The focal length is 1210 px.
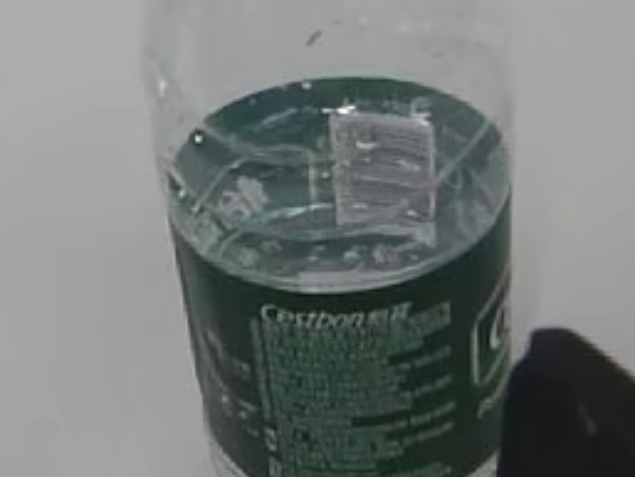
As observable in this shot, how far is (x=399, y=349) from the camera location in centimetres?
19.9

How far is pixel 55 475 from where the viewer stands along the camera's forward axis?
0.875ft

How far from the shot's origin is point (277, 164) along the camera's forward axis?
0.18 m

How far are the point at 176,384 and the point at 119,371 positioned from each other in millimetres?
14

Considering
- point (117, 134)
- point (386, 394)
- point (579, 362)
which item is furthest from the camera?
point (117, 134)

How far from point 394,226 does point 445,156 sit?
1.3 centimetres

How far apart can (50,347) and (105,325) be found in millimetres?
14

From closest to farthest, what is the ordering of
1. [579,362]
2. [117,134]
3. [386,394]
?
[579,362] → [386,394] → [117,134]

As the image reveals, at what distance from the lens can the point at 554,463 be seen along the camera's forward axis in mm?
109

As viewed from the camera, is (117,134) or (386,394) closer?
(386,394)

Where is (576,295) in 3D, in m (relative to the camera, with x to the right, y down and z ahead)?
(0.060, 0.013, 0.297)

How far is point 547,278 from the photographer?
0.987ft

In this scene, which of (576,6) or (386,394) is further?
(576,6)

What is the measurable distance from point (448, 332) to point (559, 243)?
0.377 ft

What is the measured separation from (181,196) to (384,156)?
0.03 meters

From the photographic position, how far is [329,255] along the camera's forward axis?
7.38 inches

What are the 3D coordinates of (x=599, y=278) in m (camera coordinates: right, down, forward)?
(0.066, 0.009, 0.300)

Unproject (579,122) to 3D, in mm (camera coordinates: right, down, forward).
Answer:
(71, -32, 342)

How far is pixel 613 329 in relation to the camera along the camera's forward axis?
0.29 m

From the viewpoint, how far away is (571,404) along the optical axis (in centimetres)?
10.4

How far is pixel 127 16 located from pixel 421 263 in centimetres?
23.3

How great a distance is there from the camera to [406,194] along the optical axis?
186 millimetres

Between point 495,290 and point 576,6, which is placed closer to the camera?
point 495,290
